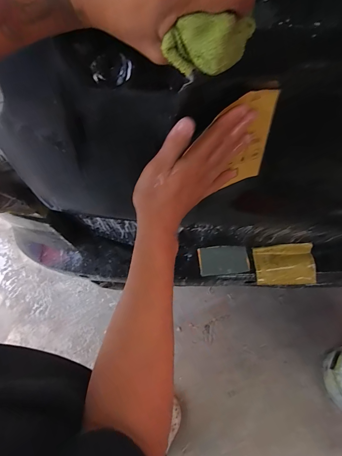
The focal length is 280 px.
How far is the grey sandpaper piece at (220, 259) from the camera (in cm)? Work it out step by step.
Edge pixels: (198, 262), (248, 258)
Actual size ≈ 12.2 cm
Size in the image = √((248 − 198)² + (262 − 258)²) = 50 px
Distance from the camera = focal length × actual size ÷ size in the image = 280 × 12.2 ÷ 50 = 68.3 cm
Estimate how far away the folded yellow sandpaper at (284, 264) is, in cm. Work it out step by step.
Edge pixels: (254, 264), (315, 264)
Actual size ≈ 14.9 cm
Size in the image = 315 − 254 = 61 px
Distance from the camera = focal length × actual size ÷ size in the image = 280 × 14.9 ÷ 61 = 68.4 cm
